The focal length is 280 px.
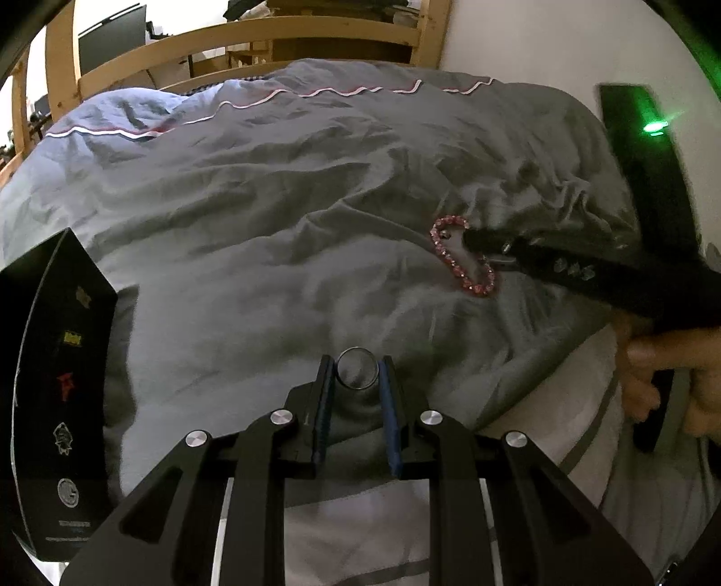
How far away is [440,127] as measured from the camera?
0.887ft

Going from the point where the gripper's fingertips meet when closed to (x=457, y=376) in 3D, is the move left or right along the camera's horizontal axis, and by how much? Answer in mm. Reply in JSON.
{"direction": "right", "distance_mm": 53}

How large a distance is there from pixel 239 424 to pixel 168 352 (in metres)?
0.058

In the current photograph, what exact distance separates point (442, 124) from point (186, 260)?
307 millimetres

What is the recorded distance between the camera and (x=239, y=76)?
469 mm

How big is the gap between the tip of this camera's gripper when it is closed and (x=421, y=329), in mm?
43

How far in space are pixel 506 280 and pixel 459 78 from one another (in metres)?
0.599

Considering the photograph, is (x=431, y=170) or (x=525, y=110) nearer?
(x=431, y=170)

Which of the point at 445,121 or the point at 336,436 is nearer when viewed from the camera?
the point at 336,436

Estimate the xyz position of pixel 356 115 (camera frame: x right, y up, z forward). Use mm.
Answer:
(-2, 214, 272)

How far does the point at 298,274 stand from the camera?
16.1 centimetres

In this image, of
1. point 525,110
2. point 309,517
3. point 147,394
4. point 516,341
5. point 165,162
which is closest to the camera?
point 309,517

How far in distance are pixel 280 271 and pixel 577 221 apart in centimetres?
31.0

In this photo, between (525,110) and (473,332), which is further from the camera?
(525,110)

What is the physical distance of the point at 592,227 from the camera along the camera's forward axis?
0.225 metres

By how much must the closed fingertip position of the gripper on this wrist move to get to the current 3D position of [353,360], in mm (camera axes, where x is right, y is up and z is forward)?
(-2, 5, 2)

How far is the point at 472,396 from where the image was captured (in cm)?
11.3

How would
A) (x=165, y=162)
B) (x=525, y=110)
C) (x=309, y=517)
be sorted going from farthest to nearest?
(x=525, y=110) → (x=165, y=162) → (x=309, y=517)

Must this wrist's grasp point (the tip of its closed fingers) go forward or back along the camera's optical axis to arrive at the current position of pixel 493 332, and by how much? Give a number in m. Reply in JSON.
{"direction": "forward", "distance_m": 0.029}

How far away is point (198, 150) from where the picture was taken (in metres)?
0.225

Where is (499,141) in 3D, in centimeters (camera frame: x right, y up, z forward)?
(18.2, 20.5, 28.3)

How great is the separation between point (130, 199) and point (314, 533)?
265 mm

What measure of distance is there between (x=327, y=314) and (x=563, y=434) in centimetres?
14.7

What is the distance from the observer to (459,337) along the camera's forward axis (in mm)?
153

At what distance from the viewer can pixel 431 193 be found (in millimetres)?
214

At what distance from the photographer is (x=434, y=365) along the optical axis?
13.7cm

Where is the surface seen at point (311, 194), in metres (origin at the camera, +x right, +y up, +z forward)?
(-0.035, 0.078, 0.195)
